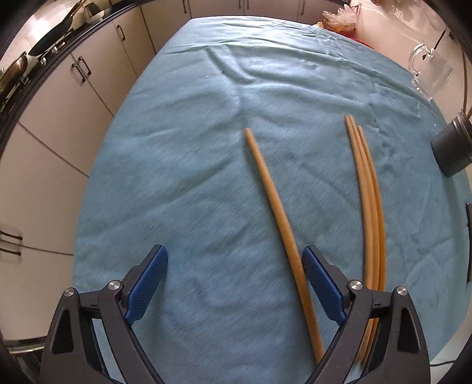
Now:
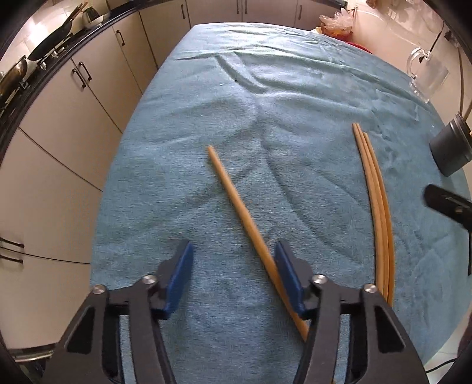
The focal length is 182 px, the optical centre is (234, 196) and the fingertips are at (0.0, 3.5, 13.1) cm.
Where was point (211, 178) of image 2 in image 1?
[185, 172]
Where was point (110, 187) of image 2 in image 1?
[92, 181]
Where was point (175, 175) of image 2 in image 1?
[152, 169]
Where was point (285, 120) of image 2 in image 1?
[270, 111]
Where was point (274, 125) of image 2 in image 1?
[257, 117]
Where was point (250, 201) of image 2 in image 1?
[224, 196]
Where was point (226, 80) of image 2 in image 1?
[212, 73]
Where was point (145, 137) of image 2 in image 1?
[127, 131]
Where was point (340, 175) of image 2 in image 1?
[328, 170]
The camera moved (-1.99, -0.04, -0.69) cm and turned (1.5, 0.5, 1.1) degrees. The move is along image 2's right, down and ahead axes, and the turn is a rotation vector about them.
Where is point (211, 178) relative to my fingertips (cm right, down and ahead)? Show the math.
In image 1: (185, 172)
Lens distortion: small
With the camera's turn undone = (185, 172) rotated by (-1.5, -0.5, -1.1) degrees = (183, 178)
Shift in x = 183 - 211 = -28 px
Pixels from centre = 183 - 234 = -51 px
Depth = (focal length * move right - pixels from centre * move ahead) / shift = (182 * (-1.99) - (-51) * (-0.69)) / (-28) = (-362.18 - 35.19) / (-28) = -397.37 / (-28) = 14.2 cm
Right of the camera = (x - centre x) * depth / focal length = (211 - 234) * 14.2 / 182 = -1.8 cm
Down from the camera = (y - centre y) * depth / focal length = (178 - 196) * 14.2 / 182 = -1.4 cm
From the fingertips = (right, down, depth) - fingertips = (-1.8, -1.4, 14.2) - (0.0, 3.5, 13.1) = (-1.8, -4.9, 1.1) cm
Between the fingers? no
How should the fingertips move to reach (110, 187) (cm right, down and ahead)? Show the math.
In image 1: (92, 181)
Lens distortion: too large to triangulate
Depth by eye ≈ 13.7 cm
Right of the camera ≈ -11.2 cm
Down from the camera ≈ -0.9 cm
From the fingertips = (right, down, depth) - fingertips = (-11.2, -0.9, 13.7) - (0.0, 3.5, 13.1) = (-11.2, -4.4, 0.6) cm
Between the fingers? no
